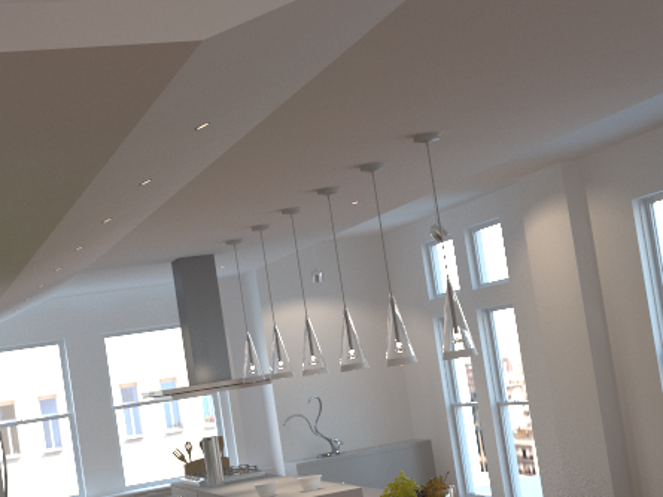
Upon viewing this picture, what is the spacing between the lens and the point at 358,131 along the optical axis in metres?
5.45

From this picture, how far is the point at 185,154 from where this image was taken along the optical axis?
4718 millimetres

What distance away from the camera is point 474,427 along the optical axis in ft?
37.3

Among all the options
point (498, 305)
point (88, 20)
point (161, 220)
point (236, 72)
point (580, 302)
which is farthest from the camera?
point (498, 305)

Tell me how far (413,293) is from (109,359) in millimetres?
2912

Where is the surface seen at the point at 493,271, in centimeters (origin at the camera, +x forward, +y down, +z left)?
(1064, 19, -132)

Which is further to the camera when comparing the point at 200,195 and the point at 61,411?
the point at 61,411

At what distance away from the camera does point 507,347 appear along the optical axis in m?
10.7

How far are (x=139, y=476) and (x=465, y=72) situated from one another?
28.2ft

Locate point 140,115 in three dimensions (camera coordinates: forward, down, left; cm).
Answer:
(321, -32, 46)

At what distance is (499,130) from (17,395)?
742cm

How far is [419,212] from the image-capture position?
11.0 metres

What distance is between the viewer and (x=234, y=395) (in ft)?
41.1

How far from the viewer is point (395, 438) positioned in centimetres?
1250

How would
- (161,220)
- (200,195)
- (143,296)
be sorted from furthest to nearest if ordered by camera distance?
(143,296)
(161,220)
(200,195)

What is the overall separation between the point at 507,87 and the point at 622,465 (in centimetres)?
460

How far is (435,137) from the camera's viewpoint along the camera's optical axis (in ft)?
18.9

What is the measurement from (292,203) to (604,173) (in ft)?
7.63

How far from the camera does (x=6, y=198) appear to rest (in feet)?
13.8

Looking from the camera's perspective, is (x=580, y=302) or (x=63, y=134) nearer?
(x=63, y=134)

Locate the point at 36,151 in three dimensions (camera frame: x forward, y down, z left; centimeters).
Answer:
(347, -25, 76)

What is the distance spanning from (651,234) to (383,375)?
461cm
